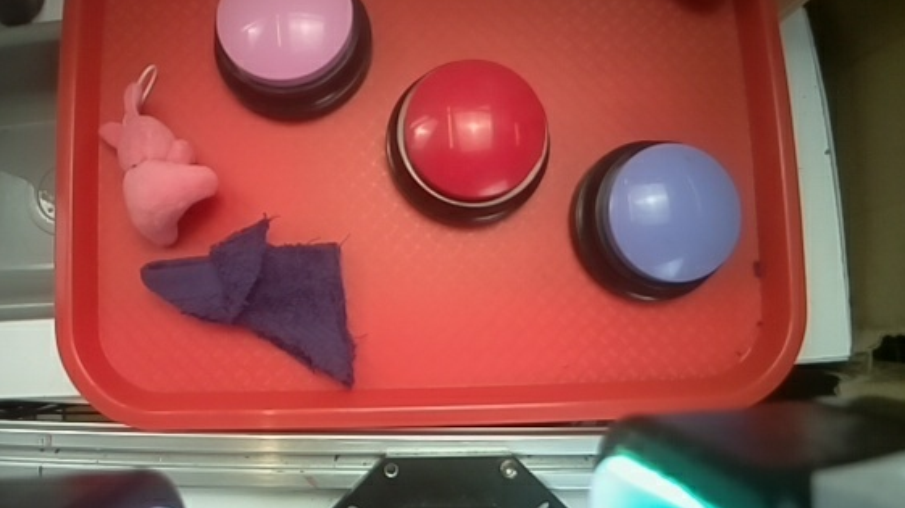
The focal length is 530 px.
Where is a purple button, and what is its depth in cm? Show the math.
Position in the image: (286, 7)
Edge pixels: (216, 20), (352, 20)
Apparent span = 352 − 216 = 136 px
Real span ≈ 6.9 cm
Distance from the camera = focal length × real span / apparent span = 530 × 6.9 / 136 = 26.9 cm
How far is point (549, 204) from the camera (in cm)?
29.2
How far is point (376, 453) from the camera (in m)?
0.280
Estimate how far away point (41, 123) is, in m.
0.293
